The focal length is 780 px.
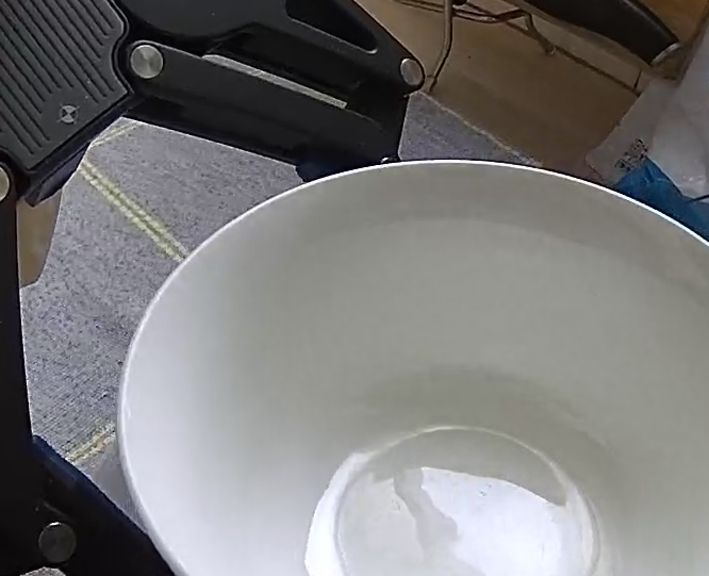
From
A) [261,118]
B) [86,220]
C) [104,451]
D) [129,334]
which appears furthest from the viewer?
[86,220]

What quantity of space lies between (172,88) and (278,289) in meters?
0.05

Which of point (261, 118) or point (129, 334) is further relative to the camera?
point (129, 334)

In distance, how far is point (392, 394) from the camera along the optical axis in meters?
0.15

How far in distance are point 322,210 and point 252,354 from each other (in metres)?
0.03

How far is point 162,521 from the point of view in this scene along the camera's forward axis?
0.10 m

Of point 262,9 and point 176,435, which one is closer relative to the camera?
point 176,435

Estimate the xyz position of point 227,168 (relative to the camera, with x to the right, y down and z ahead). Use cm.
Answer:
(-5.6, -5.3, 34.5)

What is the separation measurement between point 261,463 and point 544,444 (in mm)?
53

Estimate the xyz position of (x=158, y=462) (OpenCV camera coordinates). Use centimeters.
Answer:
(-2.8, 2.3, 10.8)

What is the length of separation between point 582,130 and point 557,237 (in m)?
0.27

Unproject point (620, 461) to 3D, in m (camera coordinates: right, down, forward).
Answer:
(0.047, 0.030, 0.135)

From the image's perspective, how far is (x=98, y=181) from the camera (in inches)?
13.26

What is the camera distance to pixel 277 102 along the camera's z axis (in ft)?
0.54

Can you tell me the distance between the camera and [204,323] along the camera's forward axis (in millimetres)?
129

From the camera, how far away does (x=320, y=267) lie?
145mm

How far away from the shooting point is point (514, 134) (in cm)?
38.2

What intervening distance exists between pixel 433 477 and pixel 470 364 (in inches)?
0.91

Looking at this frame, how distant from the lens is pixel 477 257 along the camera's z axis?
0.489ft

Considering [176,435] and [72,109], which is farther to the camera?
[72,109]

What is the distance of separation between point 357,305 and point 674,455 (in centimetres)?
6.3

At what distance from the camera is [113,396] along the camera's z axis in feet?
0.84

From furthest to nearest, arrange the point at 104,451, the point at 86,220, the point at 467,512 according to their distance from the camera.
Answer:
the point at 86,220 > the point at 104,451 > the point at 467,512
